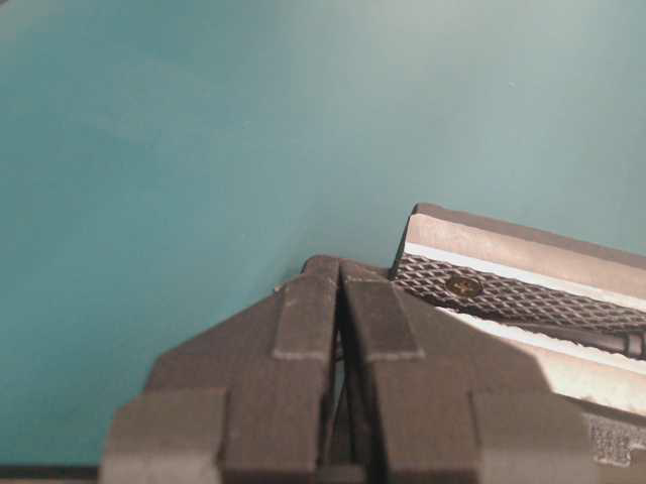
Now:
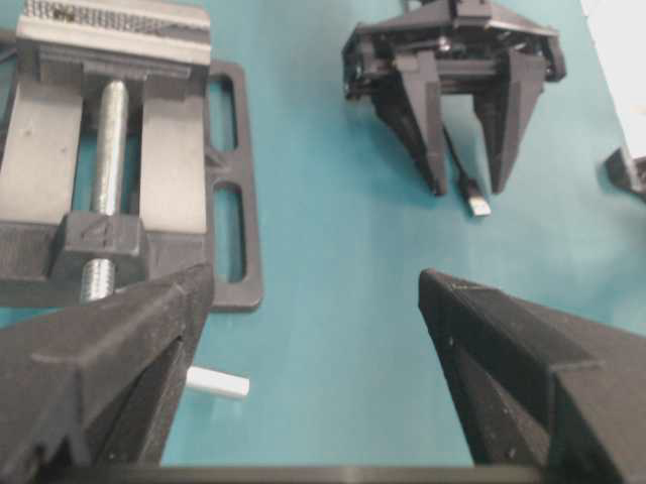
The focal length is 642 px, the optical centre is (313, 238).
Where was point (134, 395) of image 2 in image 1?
on the gripper
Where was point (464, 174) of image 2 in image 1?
out of view
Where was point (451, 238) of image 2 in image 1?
out of view
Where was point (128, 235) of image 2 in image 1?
out of view
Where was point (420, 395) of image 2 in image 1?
out of view
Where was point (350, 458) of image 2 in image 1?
out of view
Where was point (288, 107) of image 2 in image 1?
out of view
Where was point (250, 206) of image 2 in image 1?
out of view
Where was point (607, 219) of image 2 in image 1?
out of view
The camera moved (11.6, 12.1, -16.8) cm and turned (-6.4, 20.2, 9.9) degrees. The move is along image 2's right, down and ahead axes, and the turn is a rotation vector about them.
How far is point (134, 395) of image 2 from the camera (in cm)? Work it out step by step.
Match in image 1: it moves with the camera, so can't triangulate
Depth ≈ 13.0 cm
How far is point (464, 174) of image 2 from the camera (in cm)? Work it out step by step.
Match in image 1: out of view, so can't triangulate
Depth ≈ 45.9 cm
